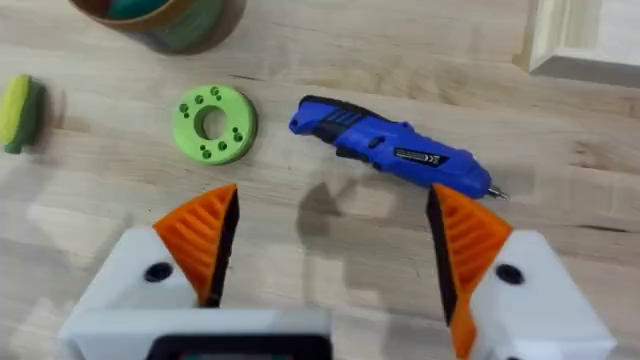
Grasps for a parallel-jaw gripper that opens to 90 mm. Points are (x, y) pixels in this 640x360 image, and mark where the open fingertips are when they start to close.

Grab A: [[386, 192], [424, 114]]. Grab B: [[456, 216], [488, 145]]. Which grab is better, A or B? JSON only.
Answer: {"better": "A", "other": "off_balance"}

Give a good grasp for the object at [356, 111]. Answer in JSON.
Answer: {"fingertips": [[371, 180], [401, 111]]}

